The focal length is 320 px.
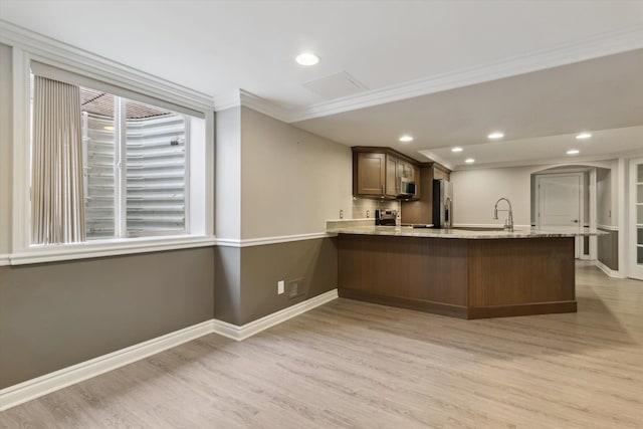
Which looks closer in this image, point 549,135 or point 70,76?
point 70,76

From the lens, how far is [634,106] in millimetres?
3014

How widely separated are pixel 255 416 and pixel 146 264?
1.55 m

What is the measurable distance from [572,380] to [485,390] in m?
0.66

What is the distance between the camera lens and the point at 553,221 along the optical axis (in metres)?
7.61

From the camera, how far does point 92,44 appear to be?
217 cm

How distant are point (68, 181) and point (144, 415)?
1.63m

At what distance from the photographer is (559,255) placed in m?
3.72

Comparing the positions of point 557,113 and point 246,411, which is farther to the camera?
point 557,113

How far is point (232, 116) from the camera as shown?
10.2 feet

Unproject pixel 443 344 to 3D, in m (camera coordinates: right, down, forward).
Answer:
(1.10, 1.17, 2.90)

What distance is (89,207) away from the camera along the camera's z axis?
2.61 meters

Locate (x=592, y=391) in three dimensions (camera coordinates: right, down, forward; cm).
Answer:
(177, 116, 211)

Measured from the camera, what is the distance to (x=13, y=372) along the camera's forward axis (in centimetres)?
200

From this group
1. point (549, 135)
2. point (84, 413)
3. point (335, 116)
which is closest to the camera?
point (84, 413)

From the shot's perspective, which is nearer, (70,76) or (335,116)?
(70,76)

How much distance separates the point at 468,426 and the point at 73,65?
341cm

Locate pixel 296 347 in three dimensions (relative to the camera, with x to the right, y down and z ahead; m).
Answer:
(-0.22, 1.17, 2.86)

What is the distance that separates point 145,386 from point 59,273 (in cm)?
97

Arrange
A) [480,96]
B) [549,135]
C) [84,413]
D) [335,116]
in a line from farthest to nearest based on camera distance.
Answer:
[549,135] → [335,116] → [480,96] → [84,413]

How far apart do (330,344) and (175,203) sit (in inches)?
79.3

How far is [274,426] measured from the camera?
1816 mm

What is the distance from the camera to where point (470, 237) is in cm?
341
